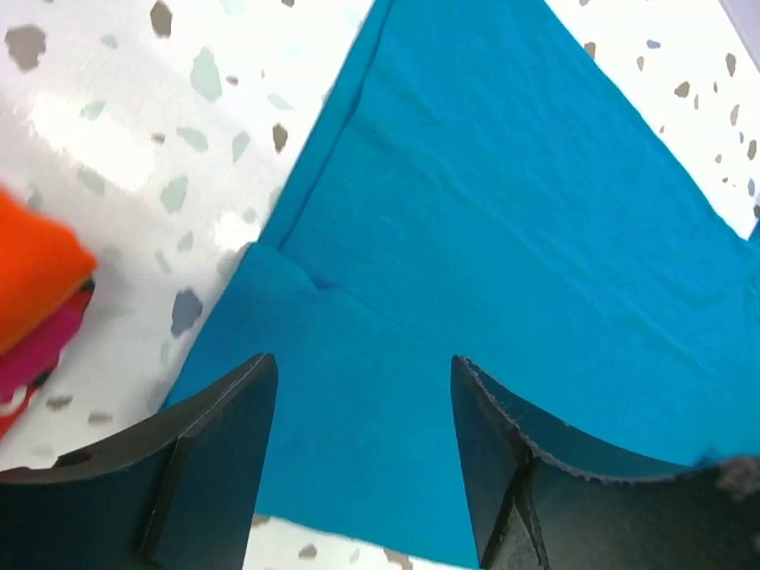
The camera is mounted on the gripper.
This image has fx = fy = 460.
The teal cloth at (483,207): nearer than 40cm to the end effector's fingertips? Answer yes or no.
yes
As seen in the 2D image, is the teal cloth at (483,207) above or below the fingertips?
above
